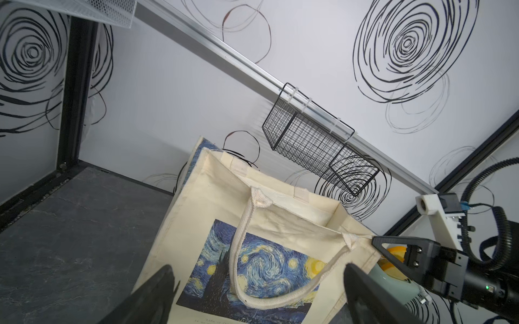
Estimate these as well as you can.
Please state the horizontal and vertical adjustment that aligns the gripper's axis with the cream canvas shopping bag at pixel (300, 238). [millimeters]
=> To line the gripper up with the cream canvas shopping bag at pixel (300, 238) in its own frame, it should move 68 millimeters to the right and 141 millimeters down.
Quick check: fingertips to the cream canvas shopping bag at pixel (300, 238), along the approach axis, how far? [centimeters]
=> 14.6 centimeters or so.
